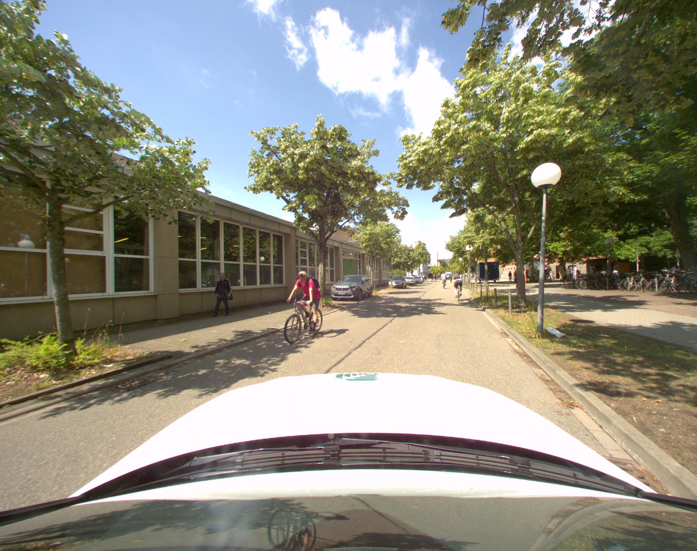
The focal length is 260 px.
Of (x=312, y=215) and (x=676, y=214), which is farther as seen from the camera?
(x=676, y=214)

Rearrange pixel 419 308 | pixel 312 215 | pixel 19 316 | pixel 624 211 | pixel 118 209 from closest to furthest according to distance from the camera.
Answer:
pixel 118 209 → pixel 19 316 → pixel 312 215 → pixel 419 308 → pixel 624 211

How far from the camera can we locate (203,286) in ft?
35.6

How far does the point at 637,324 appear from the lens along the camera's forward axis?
6600 millimetres

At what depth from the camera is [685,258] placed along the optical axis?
2723cm

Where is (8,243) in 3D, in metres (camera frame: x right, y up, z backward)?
(-7.98, 0.69, -6.03)

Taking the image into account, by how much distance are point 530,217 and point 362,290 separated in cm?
981

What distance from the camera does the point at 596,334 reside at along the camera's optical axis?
5.62 m

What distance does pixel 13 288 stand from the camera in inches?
241

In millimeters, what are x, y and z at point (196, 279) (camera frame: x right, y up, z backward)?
(-7146, -246, -11878)

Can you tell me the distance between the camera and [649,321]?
6.84m

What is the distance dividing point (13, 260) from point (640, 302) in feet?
65.3

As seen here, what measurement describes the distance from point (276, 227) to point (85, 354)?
35.3 feet

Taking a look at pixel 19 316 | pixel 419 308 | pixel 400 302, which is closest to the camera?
pixel 19 316

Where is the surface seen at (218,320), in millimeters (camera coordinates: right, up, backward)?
(-4923, -1670, -9498)

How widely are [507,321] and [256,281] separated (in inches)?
490

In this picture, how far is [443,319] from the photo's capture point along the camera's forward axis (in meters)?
8.93

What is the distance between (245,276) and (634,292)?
817 inches

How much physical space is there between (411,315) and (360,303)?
5.75 meters

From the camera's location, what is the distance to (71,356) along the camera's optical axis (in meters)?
4.40

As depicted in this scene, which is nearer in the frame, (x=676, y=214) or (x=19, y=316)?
(x=19, y=316)

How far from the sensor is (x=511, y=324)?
23.5 feet

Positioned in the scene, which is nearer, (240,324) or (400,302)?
(240,324)
